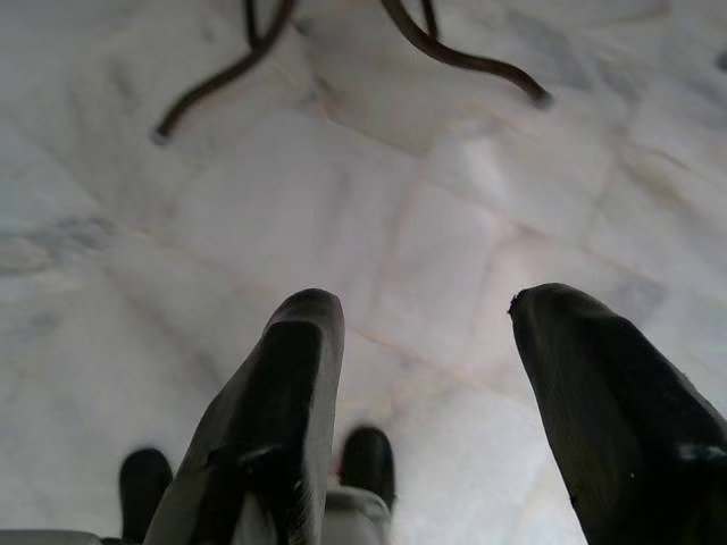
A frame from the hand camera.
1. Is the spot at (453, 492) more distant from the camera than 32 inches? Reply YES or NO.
NO
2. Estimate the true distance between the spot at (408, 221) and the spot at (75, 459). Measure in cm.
Around 55.8 centimeters
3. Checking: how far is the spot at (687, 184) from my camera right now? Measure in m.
Around 0.732 meters
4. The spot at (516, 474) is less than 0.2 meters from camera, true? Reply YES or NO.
NO
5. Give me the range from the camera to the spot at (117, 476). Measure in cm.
Around 59.5 centimeters
